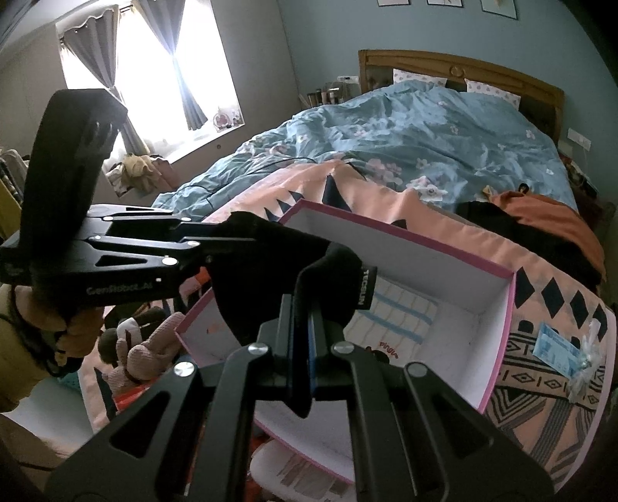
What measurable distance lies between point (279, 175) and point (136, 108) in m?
1.98

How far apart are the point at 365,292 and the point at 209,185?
3.053ft

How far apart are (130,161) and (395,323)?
2.17 m

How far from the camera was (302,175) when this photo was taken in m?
0.53

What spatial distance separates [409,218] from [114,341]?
20.53 inches

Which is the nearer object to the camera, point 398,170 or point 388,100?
point 398,170

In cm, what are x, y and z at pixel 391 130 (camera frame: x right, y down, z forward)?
(37.0, -45.0, 83.3)

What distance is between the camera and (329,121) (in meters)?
1.18

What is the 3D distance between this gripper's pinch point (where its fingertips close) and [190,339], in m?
0.17

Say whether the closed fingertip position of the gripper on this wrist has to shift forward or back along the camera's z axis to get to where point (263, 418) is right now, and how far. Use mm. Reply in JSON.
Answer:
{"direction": "forward", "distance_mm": 33}

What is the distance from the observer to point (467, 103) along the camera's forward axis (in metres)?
0.93

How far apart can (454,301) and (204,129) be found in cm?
248.5

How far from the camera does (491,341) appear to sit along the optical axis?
154 mm

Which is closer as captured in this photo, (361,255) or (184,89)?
(361,255)

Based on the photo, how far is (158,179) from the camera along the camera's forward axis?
1644 millimetres

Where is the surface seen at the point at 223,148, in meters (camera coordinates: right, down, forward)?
(-0.737, -0.908, 2.095)

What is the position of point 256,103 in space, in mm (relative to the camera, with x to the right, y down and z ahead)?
(-433, -1403, 2081)

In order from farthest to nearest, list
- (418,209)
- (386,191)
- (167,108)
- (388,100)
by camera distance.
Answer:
(167,108) > (388,100) > (386,191) > (418,209)

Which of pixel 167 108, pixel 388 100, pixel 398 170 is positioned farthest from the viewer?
pixel 167 108

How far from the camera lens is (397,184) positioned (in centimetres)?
64.4

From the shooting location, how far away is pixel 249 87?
1.94 meters

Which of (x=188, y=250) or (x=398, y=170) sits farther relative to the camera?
(x=398, y=170)

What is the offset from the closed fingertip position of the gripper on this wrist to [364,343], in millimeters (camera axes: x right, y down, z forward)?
(72, 78, 114)

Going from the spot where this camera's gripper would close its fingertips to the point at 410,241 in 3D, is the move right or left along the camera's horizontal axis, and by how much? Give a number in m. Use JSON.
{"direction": "right", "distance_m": 0.118}

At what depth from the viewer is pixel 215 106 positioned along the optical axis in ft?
6.58

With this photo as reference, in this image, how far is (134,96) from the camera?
1.43 meters

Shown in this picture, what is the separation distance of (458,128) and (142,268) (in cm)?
125.4
